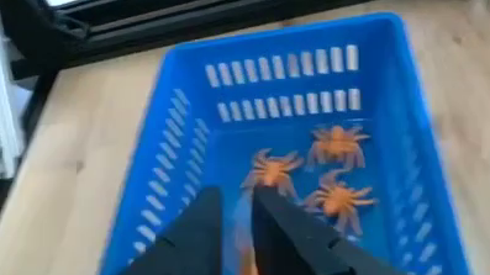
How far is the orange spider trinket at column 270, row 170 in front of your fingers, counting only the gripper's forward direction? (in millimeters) Around 90 millimeters to go.
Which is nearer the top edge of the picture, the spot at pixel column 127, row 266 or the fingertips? The fingertips are nearer the top of the picture than the spot at pixel column 127, row 266.
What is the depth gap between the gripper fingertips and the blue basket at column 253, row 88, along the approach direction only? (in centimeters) 11.4 centimeters or so.
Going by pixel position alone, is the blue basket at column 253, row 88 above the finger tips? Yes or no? Yes.
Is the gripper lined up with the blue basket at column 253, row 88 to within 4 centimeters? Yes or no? Yes
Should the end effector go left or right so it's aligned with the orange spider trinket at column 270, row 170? From what I can see, right.
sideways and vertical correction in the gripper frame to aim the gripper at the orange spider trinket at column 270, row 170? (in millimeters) Move the gripper 24 millimeters to the right and 35 millimeters down.
